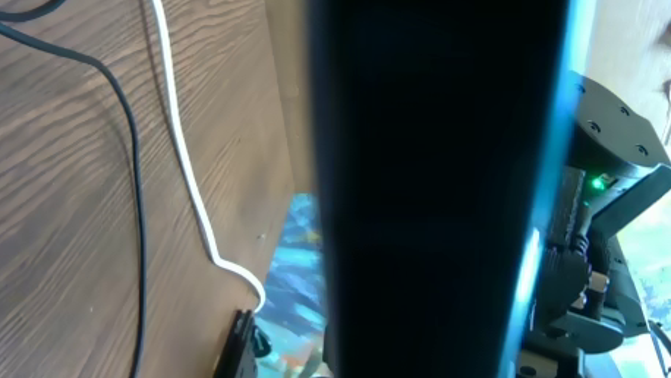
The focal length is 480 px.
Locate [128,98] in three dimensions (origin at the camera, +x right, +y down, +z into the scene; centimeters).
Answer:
(-17.0, -7.4, 41.5)

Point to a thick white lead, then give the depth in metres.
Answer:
[175, 126], 0.488 metres

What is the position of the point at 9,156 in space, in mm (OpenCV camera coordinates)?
(-187, -18, 294)

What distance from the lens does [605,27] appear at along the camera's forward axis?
80.6cm

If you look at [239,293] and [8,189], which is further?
[239,293]

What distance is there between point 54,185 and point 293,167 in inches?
26.55

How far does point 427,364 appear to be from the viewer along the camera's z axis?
5.3 centimetres

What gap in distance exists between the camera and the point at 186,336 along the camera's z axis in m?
0.502

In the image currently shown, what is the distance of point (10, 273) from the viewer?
0.952 feet

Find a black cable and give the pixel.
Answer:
(138, 191)

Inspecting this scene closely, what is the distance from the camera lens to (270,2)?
33.05 inches

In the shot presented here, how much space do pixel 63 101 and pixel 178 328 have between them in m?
0.246

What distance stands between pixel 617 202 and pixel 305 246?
2.972ft

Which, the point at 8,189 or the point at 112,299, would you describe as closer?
the point at 8,189

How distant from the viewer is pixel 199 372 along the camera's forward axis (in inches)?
20.81

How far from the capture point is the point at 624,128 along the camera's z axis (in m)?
0.199

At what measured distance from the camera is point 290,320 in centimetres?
120.4

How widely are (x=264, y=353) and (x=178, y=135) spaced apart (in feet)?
1.136

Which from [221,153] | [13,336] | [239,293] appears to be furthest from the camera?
[239,293]
